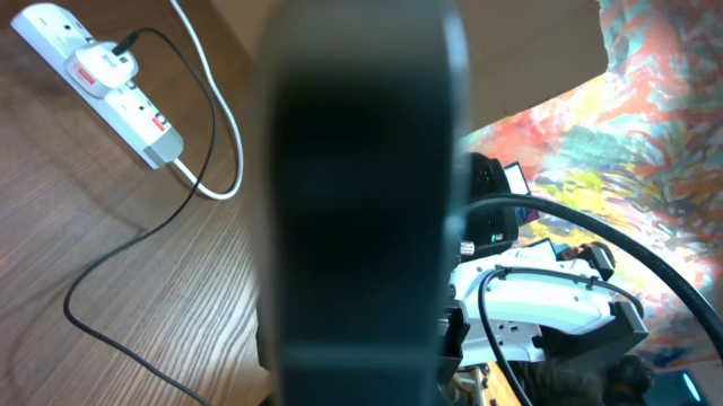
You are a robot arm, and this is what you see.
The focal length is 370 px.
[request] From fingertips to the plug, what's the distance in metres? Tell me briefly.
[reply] Measured at the fingertips, my distance to the plug is 0.441 metres.
